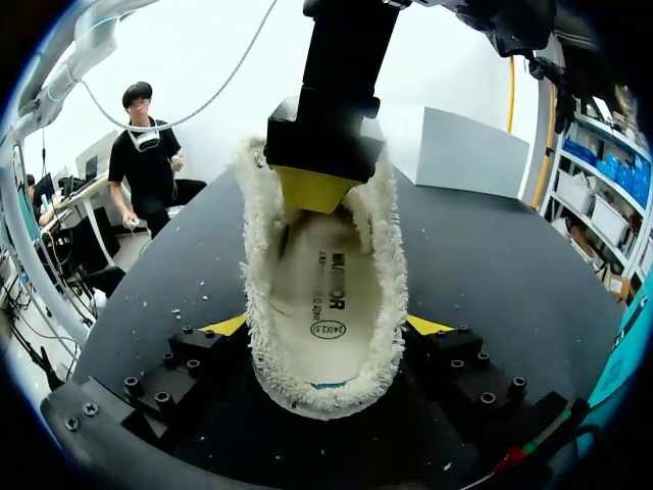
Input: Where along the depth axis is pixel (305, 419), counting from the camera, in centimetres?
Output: The camera is 7.8 cm from pixel (305, 419).
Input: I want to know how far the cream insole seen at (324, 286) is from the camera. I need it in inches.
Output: The cream insole seen at (324, 286) sits about 5.0 in away.
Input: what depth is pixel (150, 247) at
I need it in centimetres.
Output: It's about 19.0 cm away.
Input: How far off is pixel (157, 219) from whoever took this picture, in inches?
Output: Maybe 33.8 in.
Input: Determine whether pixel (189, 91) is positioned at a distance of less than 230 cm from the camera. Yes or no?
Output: Yes.
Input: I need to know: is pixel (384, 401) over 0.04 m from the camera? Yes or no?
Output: Yes.
